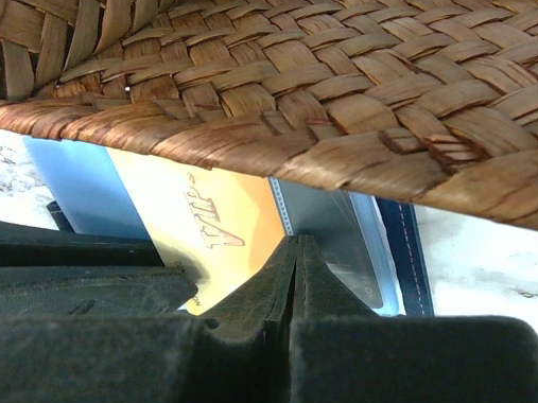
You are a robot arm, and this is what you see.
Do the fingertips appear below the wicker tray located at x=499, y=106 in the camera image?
Yes
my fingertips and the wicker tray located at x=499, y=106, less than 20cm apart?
Yes
